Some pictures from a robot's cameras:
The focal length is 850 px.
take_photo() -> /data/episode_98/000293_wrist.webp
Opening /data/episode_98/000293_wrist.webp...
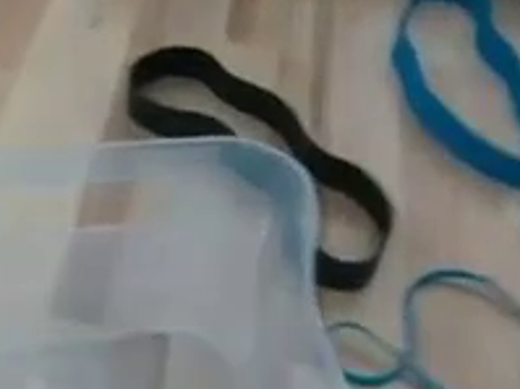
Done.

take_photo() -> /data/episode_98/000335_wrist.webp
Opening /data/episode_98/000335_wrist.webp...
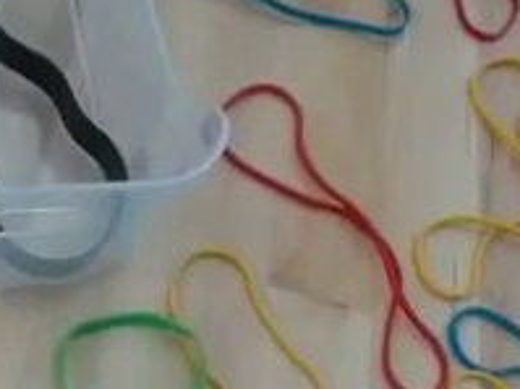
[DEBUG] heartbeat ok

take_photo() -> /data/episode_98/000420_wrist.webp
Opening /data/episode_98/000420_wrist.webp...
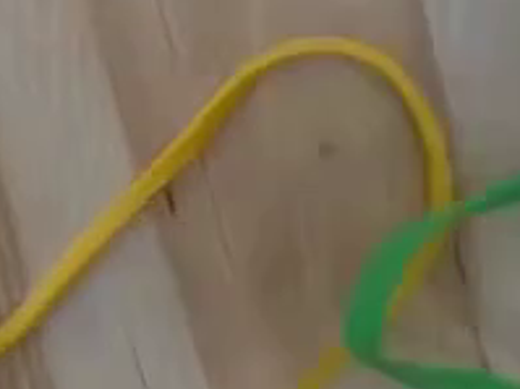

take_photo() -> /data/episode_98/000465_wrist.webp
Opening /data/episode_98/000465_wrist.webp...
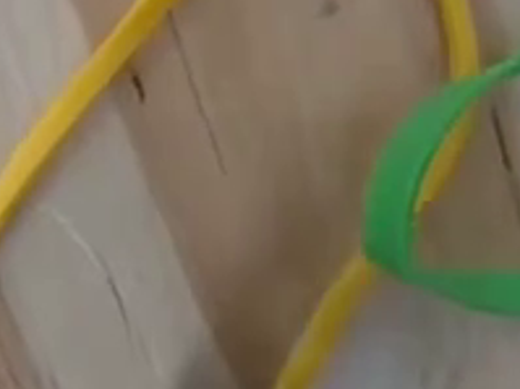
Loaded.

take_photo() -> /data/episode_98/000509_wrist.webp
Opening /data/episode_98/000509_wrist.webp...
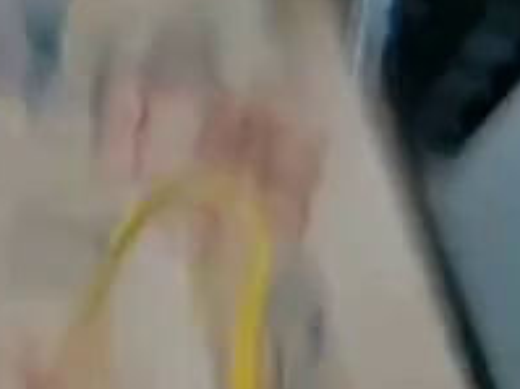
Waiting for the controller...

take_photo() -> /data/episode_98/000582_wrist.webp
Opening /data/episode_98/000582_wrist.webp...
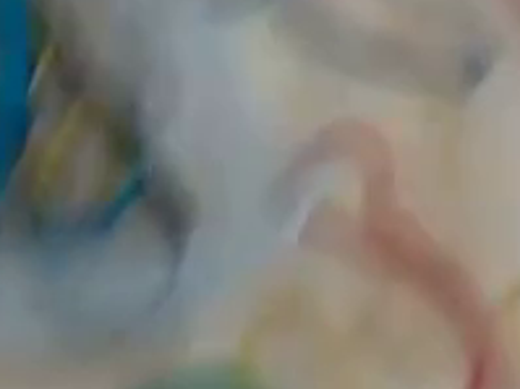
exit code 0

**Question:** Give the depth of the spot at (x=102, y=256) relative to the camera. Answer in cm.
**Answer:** 27.3 cm.

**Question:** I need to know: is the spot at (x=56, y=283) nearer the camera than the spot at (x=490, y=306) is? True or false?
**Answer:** True.

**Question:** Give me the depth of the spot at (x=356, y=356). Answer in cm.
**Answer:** 29.2 cm.

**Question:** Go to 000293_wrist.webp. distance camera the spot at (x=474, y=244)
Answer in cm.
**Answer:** 36.2 cm.

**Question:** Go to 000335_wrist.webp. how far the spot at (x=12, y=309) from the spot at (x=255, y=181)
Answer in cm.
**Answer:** 10.9 cm.

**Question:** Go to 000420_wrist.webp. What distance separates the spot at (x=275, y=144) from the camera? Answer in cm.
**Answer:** 11.8 cm.

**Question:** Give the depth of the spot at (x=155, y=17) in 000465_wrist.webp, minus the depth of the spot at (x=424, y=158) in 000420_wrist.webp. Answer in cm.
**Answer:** -3.0 cm.

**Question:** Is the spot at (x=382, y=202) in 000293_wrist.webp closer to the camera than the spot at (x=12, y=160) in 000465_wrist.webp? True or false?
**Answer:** False.

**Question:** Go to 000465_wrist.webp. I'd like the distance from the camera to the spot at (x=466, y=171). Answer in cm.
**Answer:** 10.3 cm.

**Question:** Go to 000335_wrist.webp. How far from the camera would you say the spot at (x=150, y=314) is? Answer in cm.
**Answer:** 28.4 cm.

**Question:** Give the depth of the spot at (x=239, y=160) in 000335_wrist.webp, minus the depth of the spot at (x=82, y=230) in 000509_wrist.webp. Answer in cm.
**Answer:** -7.1 cm.

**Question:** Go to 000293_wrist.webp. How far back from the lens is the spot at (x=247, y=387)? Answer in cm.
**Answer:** 28.6 cm.

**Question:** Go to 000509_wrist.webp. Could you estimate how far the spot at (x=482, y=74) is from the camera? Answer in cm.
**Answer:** 75.1 cm.

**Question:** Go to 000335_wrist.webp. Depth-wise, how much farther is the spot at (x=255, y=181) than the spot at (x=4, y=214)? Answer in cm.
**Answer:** 11.5 cm.

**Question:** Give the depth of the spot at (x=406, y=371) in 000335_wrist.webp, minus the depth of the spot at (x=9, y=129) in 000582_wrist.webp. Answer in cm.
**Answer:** 4.2 cm.

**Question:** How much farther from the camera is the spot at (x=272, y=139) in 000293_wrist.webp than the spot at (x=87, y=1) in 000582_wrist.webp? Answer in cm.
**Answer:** 5.8 cm.

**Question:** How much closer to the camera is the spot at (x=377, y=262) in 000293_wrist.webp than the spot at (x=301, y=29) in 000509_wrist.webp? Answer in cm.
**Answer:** 23.9 cm.

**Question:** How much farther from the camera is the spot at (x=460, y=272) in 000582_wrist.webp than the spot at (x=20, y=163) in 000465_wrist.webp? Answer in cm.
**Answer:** 23.2 cm.

